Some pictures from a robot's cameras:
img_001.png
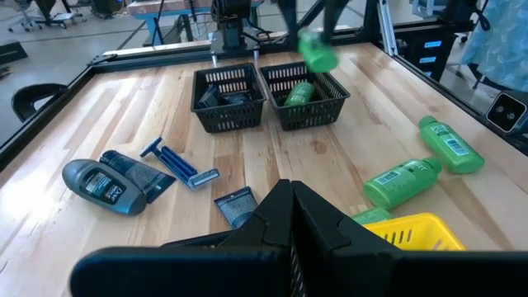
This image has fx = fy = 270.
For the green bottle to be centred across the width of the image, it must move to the left.
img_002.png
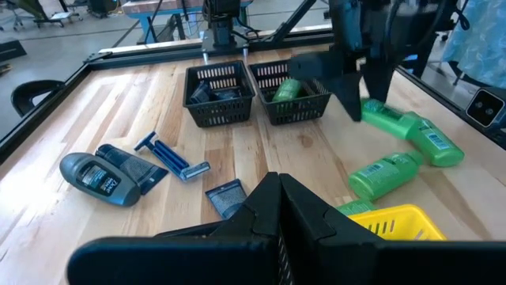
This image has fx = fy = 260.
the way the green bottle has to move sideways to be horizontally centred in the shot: left.
